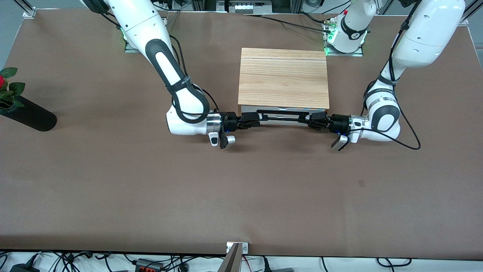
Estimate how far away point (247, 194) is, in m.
1.034
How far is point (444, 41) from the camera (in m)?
0.641
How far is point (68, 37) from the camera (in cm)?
128.9
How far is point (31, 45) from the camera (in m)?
1.284
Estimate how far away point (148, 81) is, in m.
1.209
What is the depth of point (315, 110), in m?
0.939
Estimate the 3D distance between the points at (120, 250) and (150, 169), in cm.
33.1
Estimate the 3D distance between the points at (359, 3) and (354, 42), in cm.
23.0
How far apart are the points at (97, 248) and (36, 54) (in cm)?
103.1
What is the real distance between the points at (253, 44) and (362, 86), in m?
0.584
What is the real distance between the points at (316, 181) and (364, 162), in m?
0.235
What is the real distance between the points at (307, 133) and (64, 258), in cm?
111.5
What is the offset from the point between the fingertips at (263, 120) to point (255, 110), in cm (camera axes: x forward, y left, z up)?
1.9, 2.8, 4.3
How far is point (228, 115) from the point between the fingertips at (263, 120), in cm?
14.9
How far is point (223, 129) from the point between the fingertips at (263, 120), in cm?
16.8
